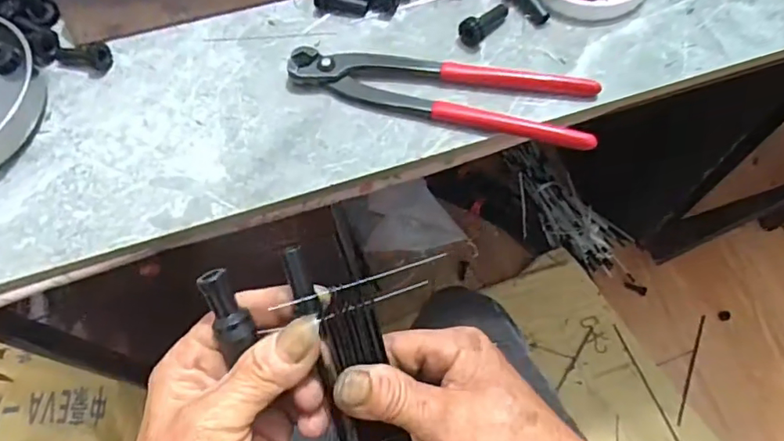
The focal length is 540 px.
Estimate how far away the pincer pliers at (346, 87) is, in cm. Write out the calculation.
Edge pixels: (290, 55), (591, 97)
Real size across the view ~ 19.8 cm
Size in pixels = sqrt((591 - 290)**2 + (97 - 55)**2) = 304 px
Distance = focal length * real size / size in pixels = 540 * 19.8 / 304 = 35.2 cm
